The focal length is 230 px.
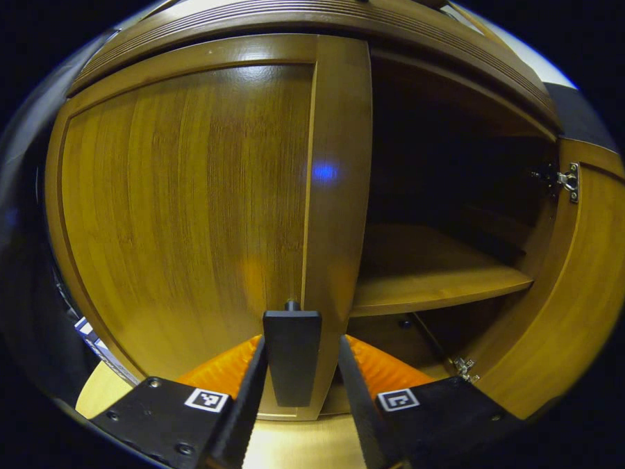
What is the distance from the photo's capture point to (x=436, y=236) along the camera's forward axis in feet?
1.163

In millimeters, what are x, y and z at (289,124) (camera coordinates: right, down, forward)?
(-12, -65, 102)

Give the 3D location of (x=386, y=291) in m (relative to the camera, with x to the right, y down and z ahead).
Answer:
(0.062, 0.054, 0.173)

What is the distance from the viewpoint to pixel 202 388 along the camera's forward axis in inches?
2.52

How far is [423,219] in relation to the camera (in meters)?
0.456

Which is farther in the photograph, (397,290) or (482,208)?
(482,208)

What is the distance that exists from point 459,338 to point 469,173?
0.359m

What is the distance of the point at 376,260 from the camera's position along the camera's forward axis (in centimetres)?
24.1

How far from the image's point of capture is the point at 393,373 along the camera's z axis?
0.265 ft

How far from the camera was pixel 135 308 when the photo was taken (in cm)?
13.7

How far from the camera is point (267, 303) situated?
0.454 ft

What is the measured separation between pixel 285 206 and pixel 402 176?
0.397m

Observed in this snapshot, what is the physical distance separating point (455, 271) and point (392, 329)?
335 millimetres

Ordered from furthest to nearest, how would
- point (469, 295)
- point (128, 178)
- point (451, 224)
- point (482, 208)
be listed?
point (451, 224) → point (482, 208) → point (469, 295) → point (128, 178)

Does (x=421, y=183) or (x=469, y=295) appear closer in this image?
(x=469, y=295)

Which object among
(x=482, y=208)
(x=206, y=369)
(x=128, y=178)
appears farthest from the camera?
(x=482, y=208)

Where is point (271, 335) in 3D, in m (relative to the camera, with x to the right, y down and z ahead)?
(-0.023, 0.065, 0.111)

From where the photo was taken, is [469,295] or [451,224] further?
[451,224]

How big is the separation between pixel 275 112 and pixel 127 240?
5.33 inches

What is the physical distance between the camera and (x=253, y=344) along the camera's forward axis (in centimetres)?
11.4

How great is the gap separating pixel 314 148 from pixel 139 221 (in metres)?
0.120

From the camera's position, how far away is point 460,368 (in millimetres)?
271

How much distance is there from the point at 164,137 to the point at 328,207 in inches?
4.24
